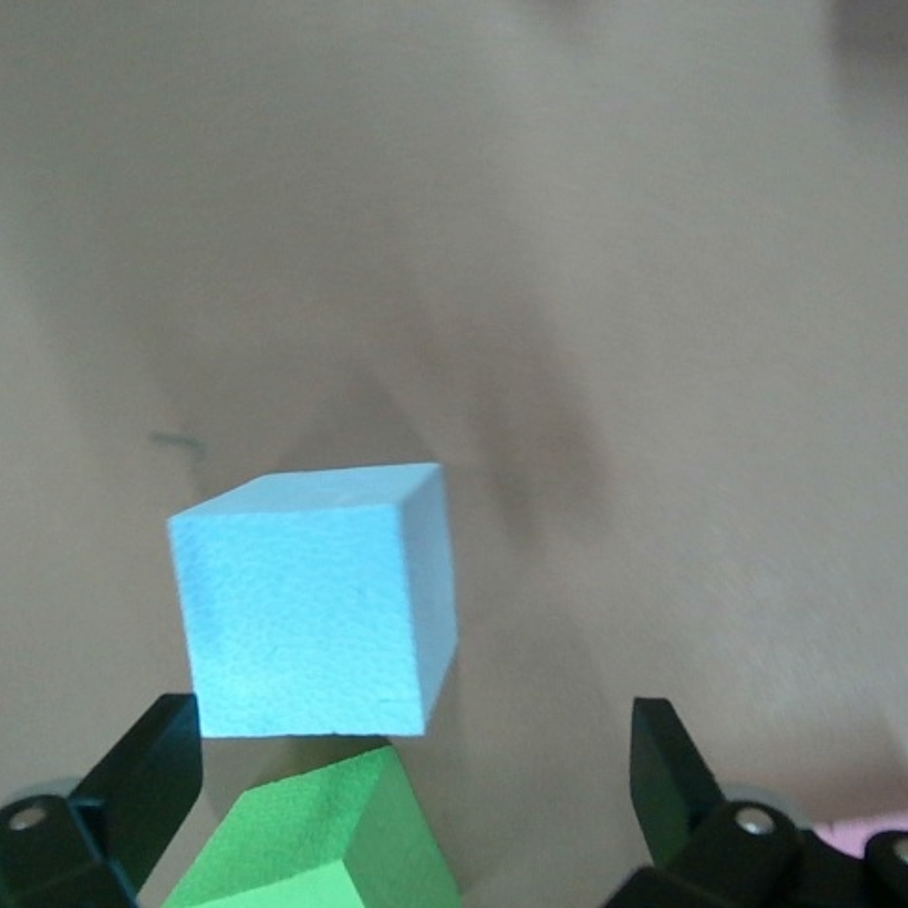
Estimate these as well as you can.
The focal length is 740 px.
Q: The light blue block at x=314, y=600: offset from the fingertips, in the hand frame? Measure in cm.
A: 2.4 cm left, 2.9 cm up, 1.1 cm forward.
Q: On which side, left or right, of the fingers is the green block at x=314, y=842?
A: Left.
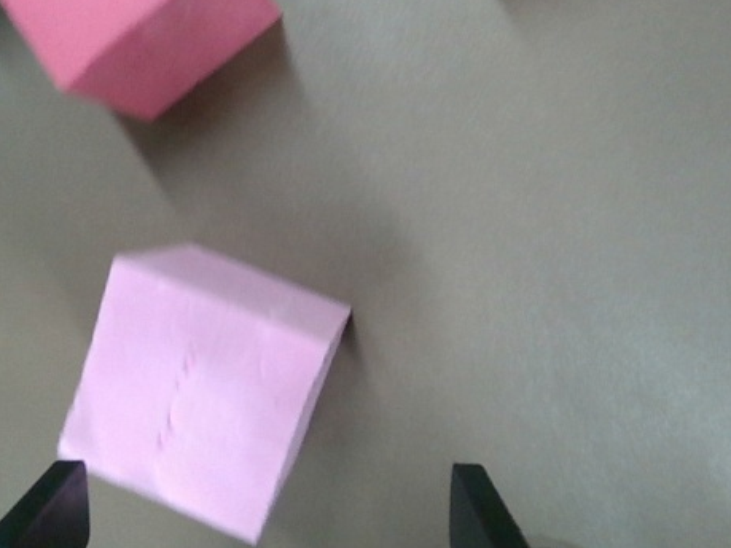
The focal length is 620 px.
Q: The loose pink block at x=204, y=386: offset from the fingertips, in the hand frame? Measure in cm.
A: 1.7 cm left, 3.0 cm up, 0.3 cm forward.
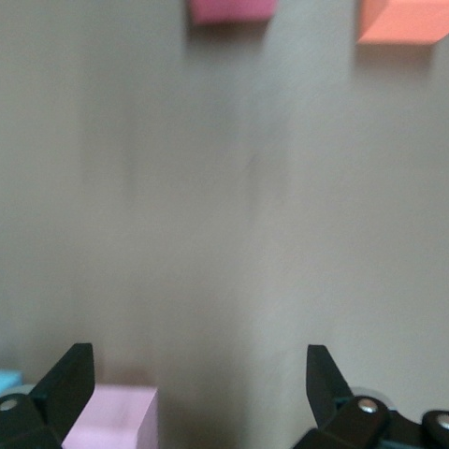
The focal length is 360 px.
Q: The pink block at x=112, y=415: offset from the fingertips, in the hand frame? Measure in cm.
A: 7.2 cm left, 8.6 cm down, 9.6 cm forward.
